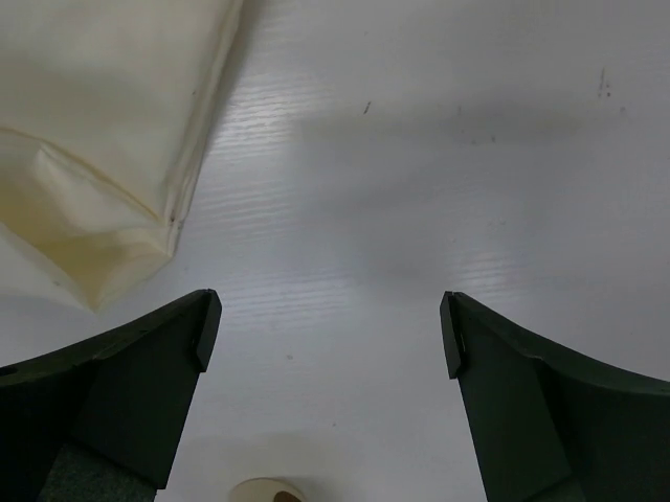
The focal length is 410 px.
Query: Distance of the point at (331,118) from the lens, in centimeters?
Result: About 20.8 centimeters
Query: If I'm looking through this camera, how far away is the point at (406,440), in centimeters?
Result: About 28.8 centimeters
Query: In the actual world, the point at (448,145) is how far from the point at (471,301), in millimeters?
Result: About 108 millimeters
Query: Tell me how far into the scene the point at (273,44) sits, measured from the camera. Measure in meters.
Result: About 0.195 meters
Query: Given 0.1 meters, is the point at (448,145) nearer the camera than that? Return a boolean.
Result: False
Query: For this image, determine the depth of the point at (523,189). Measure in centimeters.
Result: About 22.1 centimeters
